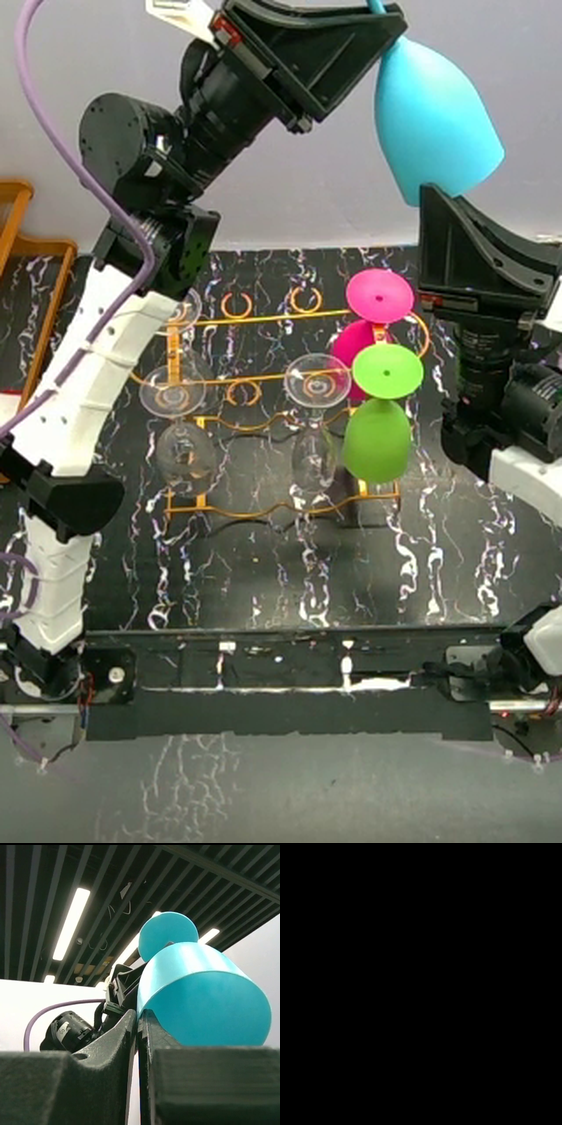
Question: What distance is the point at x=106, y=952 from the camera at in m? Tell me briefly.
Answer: Looks like 2.79 m.

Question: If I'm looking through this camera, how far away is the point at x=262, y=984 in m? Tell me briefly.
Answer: Estimated at 0.67 m.

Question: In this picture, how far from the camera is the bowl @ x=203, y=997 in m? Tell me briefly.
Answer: About 0.16 m.

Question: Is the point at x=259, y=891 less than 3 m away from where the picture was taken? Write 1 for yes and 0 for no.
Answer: 1

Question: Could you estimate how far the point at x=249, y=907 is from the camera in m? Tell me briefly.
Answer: The depth is 2.27 m.

